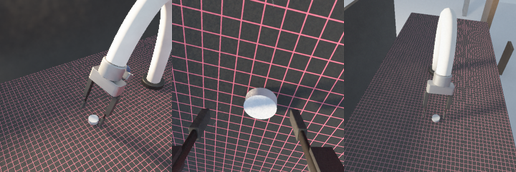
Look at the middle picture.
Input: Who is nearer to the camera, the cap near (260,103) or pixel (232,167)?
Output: the cap near (260,103)
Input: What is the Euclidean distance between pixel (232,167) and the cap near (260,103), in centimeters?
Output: 16.6 cm
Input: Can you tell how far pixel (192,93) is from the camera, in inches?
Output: 6.8 in
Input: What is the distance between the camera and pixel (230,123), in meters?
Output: 0.195 m
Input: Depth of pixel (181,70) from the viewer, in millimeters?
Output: 154 mm
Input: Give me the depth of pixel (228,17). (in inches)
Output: 4.7 in
